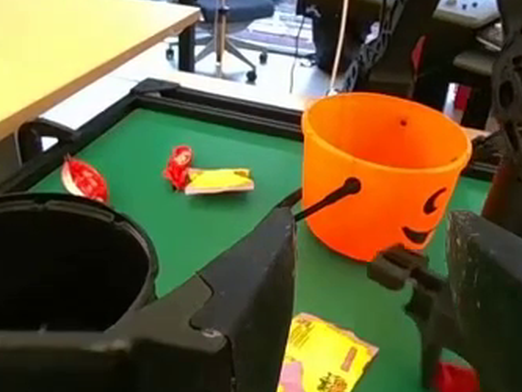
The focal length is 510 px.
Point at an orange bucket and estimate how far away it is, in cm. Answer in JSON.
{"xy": [386, 141], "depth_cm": 61.7}
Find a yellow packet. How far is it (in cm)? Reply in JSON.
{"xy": [333, 355], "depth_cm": 42.6}
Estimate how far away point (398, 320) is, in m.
0.473
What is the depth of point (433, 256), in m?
0.564
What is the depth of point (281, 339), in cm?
9.1
